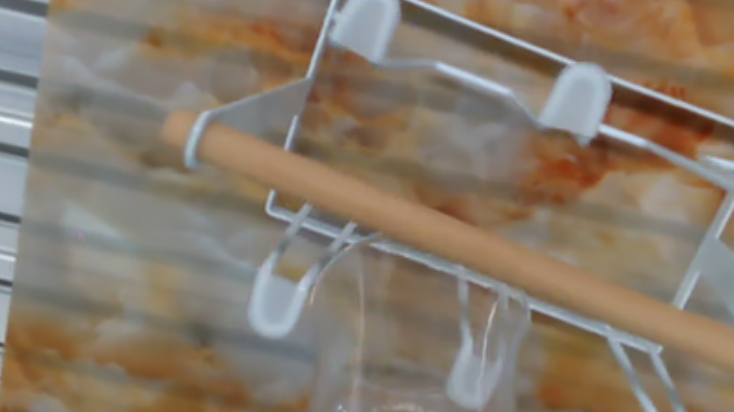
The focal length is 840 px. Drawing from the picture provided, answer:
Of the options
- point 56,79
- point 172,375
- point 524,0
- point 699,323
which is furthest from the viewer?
point 172,375

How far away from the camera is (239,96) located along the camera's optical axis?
0.468 m

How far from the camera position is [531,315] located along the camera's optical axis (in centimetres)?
47.5

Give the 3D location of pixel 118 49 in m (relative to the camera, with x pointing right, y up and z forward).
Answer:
(-0.135, 0.084, 0.470)

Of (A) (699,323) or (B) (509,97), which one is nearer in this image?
(A) (699,323)

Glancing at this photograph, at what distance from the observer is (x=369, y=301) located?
17.43 inches

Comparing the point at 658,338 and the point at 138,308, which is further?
the point at 138,308

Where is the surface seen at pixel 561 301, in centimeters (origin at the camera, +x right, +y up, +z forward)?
(6.5, -3.2, 27.6)

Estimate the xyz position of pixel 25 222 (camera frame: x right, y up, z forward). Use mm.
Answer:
(-197, -10, 498)

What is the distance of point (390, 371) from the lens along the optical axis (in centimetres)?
44.2

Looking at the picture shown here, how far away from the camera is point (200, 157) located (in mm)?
280

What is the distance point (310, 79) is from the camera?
45.0 centimetres

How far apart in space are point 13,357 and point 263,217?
0.180 m

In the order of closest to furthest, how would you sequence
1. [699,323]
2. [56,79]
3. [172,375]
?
[699,323]
[56,79]
[172,375]

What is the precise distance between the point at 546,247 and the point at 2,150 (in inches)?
12.30

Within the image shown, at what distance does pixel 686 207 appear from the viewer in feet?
1.482

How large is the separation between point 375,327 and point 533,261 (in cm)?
18.1

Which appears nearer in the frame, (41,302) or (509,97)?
(509,97)

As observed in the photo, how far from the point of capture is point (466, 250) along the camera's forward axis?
0.903ft

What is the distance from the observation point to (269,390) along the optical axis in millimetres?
504

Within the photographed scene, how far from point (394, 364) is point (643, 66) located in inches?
8.03

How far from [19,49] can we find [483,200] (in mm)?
268

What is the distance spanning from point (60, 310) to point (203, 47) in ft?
0.590
